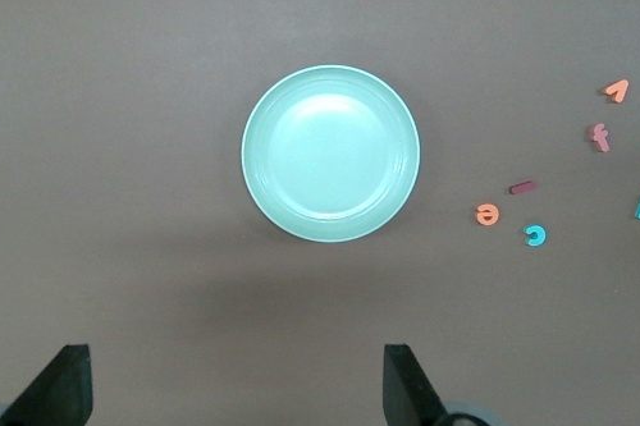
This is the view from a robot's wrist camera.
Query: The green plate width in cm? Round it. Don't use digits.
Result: Twenty centimetres.
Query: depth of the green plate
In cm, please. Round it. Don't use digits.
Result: Fifty-seven centimetres.
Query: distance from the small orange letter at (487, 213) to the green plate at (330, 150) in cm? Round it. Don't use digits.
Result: Twenty centimetres.
